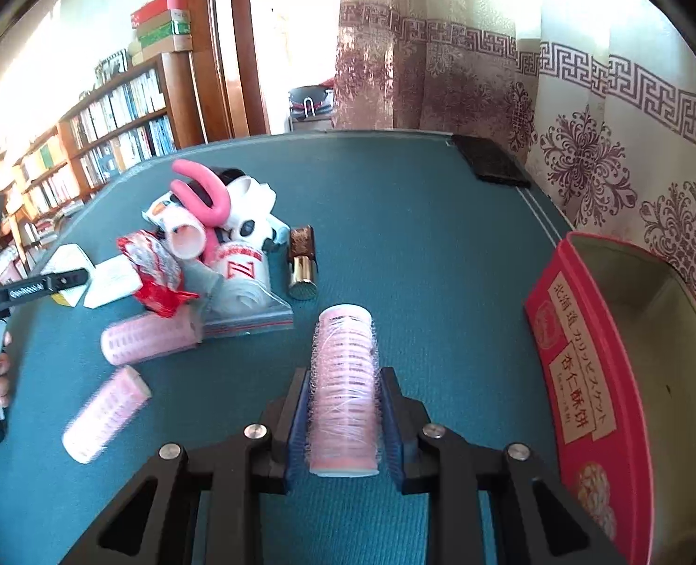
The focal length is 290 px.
1. How far is the red tin near <578, 386> from me, looking through this camera? I need it in metres.
0.101 metres.
2. Report the depth value at the tabletop near <419, 209>. I need it in metres.
0.263 metres.
3. I want to know how far the pink roller near <345, 391> is from the camera. I need it in metres.
0.101 metres.
